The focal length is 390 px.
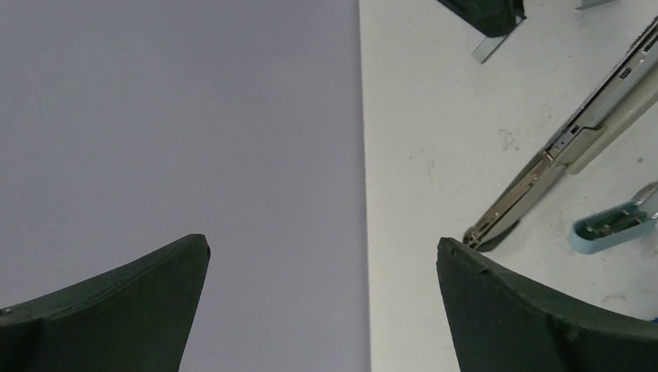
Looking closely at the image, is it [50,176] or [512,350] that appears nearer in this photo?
[512,350]

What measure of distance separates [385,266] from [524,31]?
40.5cm

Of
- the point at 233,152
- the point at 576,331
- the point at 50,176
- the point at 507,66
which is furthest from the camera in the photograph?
the point at 233,152

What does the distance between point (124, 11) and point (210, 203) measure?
337 millimetres

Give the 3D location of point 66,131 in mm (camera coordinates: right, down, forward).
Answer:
(-385, -79, 576)

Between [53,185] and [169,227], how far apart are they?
0.545ft

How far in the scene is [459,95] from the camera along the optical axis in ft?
1.672

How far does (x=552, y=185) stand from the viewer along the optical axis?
1.212 feet

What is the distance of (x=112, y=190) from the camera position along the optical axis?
1.916ft

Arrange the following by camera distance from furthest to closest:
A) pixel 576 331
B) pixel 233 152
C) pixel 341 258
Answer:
pixel 341 258
pixel 233 152
pixel 576 331

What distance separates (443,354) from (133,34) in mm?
672

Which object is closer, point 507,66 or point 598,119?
point 598,119

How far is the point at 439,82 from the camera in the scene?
55.0 centimetres

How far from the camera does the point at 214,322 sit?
23.88 inches

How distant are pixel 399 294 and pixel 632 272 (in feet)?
1.173

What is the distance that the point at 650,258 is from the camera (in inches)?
11.29

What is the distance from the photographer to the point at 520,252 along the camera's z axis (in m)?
0.400

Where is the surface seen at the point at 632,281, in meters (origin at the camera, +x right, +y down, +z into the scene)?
(0.239, 0.075, 0.297)

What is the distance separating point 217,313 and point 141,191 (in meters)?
0.223

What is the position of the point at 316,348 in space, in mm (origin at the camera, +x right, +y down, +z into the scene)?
(-21, 280, 663)

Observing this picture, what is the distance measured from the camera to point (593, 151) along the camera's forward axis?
32.7cm

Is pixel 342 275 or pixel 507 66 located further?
pixel 342 275

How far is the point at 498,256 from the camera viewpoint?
0.428 m
